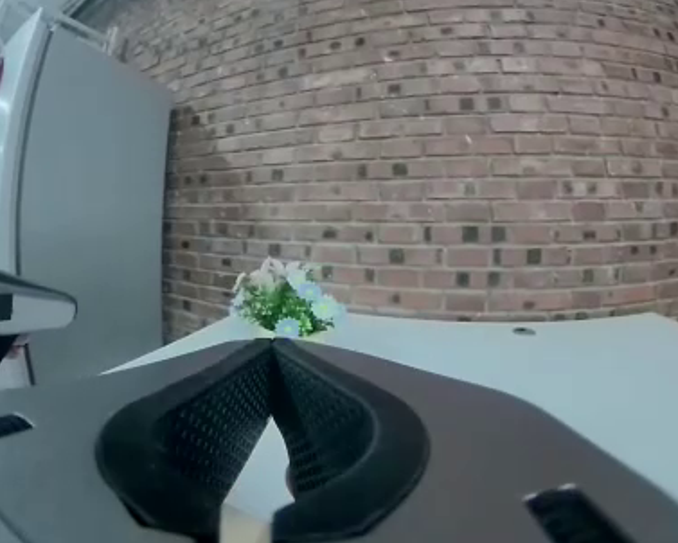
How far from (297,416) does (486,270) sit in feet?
2.39

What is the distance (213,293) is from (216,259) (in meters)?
0.12

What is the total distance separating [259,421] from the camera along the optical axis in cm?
10.3

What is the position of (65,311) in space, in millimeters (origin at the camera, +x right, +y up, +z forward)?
(-203, -45, 149)

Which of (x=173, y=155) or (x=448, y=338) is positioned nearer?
(x=448, y=338)

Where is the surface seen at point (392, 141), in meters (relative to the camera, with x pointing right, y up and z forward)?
(0.157, 0.343, 0.683)

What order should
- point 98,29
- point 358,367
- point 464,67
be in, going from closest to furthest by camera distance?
point 358,367, point 464,67, point 98,29

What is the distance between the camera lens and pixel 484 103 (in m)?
0.62

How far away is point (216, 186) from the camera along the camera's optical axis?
0.80 m

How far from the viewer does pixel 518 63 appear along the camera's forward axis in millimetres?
574

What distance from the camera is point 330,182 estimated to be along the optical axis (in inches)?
28.95

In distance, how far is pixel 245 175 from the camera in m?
0.78

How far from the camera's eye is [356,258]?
2.505 ft

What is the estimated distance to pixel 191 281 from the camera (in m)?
0.89

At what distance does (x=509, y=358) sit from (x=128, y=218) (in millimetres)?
1023

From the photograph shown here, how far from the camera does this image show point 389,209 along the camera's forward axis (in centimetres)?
72.3

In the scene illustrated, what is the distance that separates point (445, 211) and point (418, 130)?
227 mm

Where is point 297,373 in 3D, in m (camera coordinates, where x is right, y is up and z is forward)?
(-0.014, -0.036, 0.097)

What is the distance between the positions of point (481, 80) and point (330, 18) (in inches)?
19.67

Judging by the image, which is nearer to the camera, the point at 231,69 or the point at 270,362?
the point at 270,362

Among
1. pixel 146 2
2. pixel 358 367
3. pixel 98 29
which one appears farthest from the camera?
pixel 98 29

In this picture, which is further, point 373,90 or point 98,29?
point 98,29

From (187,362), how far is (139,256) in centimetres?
86.4
